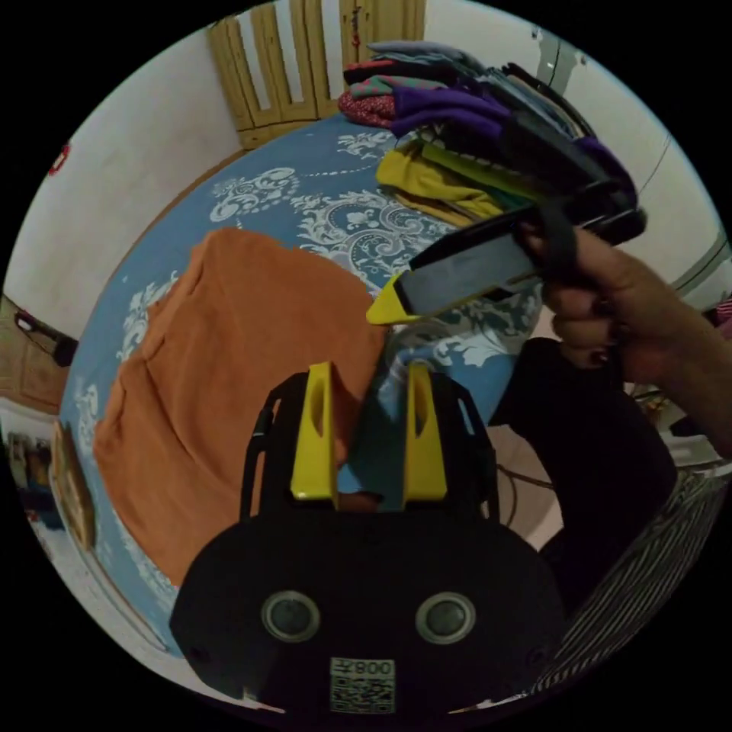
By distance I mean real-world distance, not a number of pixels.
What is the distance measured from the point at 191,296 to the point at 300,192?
0.383 meters

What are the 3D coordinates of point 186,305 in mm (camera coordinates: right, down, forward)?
(-351, -130, 309)

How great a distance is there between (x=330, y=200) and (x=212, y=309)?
364mm

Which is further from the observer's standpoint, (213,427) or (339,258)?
(339,258)

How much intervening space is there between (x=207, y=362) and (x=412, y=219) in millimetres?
473

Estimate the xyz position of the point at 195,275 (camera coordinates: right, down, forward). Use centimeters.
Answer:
(-35.9, -20.1, 32.7)

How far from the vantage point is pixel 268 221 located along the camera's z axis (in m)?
0.397

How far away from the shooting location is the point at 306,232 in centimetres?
37.8

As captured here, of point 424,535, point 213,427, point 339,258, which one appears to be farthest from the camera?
point 339,258

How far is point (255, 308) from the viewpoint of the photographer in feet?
1.033

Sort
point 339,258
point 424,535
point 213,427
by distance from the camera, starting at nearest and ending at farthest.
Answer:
point 424,535, point 213,427, point 339,258

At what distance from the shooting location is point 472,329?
1.057 feet

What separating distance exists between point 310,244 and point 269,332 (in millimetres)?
204

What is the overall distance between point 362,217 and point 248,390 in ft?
1.322

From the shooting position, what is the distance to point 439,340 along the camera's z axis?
0.317 meters

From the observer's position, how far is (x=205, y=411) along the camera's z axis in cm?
25.6

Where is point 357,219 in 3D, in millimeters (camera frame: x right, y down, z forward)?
(-24, -322, 384)

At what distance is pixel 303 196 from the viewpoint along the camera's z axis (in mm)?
420

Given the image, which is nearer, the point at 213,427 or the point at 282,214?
the point at 213,427

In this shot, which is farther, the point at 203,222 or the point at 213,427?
the point at 203,222

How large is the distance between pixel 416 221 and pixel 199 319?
462mm

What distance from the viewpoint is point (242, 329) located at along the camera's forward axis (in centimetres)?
30.7

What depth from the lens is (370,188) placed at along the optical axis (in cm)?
41.7
